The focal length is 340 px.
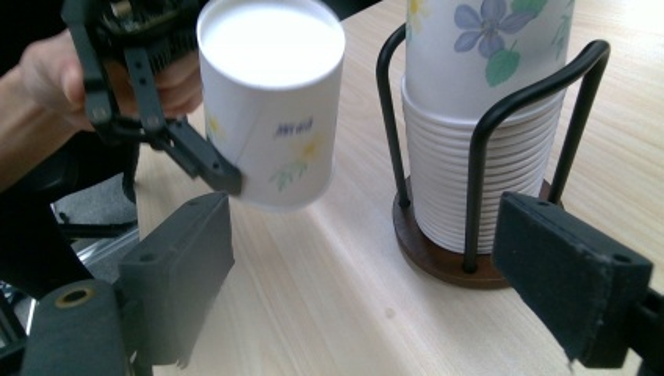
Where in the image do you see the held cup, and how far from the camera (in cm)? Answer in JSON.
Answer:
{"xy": [270, 101], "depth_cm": 12.0}

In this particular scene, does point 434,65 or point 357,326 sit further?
point 357,326

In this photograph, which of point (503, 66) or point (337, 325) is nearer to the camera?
point (503, 66)

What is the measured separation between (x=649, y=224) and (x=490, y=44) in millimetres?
174

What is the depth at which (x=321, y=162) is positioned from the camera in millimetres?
157

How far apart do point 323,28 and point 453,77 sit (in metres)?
0.054

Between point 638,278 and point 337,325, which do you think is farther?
point 337,325

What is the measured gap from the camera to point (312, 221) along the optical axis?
0.271 metres

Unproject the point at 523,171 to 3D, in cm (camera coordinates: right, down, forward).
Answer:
(9.0, -0.7, 15.9)

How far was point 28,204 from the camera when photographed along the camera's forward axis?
1.196 feet

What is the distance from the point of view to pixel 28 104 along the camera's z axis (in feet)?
0.724

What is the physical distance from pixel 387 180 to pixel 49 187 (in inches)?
13.97

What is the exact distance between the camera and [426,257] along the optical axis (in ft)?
0.696

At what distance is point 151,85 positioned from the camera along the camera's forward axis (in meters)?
0.160

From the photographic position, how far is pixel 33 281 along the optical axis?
0.411 m

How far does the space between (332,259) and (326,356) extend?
0.212 ft

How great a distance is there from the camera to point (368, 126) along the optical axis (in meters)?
0.331

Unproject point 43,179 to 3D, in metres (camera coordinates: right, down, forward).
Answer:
(-0.310, -0.009, 0.363)
